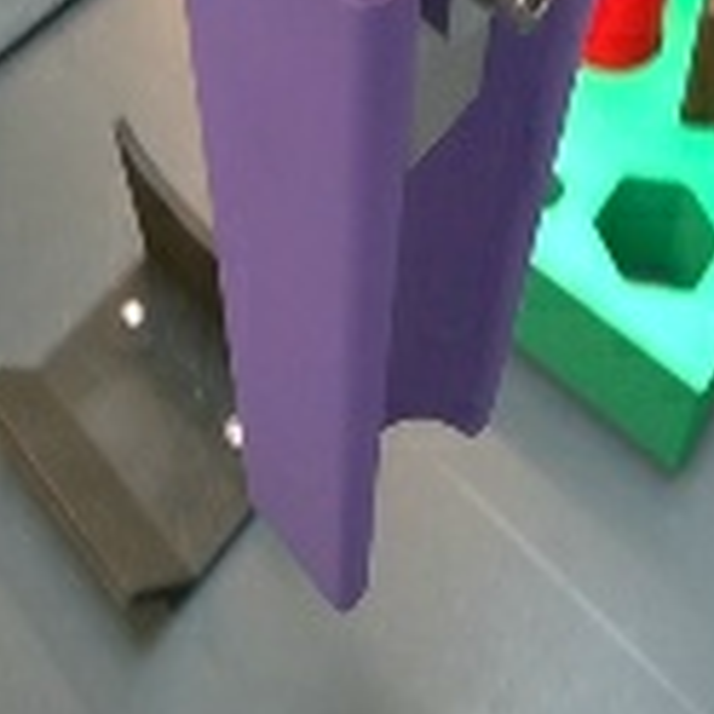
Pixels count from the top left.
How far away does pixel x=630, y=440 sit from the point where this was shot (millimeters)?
Maybe 404 mm.
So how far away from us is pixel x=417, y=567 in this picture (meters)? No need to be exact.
I'd say 0.38 m.
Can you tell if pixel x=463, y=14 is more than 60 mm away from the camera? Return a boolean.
true
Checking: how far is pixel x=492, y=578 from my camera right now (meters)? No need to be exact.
About 0.38 m.
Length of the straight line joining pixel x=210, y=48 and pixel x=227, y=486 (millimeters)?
Roughly 289 mm in a straight line.
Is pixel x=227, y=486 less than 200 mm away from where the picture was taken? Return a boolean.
false
